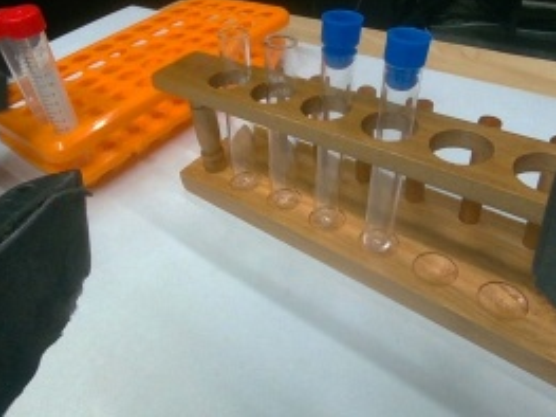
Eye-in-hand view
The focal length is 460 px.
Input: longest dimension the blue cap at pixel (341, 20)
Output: About 0.021 metres.
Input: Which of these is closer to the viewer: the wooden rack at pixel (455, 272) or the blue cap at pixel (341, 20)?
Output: The blue cap sits closer.
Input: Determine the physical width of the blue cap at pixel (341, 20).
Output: Best guess: 0.014 metres.
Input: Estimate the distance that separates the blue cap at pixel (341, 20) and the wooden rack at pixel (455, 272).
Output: My estimate is 0.125 metres.
